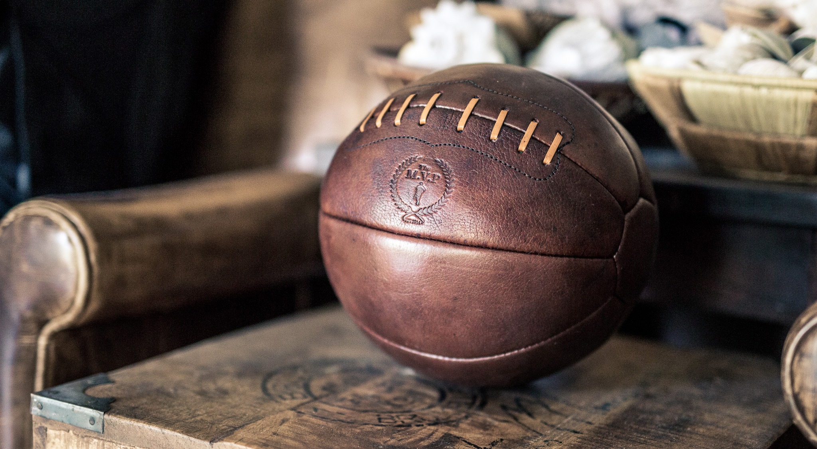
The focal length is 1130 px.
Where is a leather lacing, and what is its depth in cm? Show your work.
Position in the image: (463, 122)
Edge pixels: (371, 109), (561, 140)
Apparent size = √((561 − 371)² + (140 − 109)²) = 193 px
Real size ≈ 13.0 cm
Distance from the camera = focal length × real size ÷ apparent size = 1130 × 13.0 ÷ 193 = 76.1 cm
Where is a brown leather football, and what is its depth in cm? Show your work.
Position in the image: (487, 226)
Edge pixels: (320, 230), (656, 218)
Apparent size = √((656 − 320)² + (230 − 218)²) = 336 px
Real size ≈ 23.0 cm
Distance from the camera = focal length × real size ÷ apparent size = 1130 × 23.0 ÷ 336 = 77.4 cm
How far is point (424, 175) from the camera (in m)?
0.760
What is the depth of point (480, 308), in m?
0.758
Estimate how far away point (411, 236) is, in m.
0.763
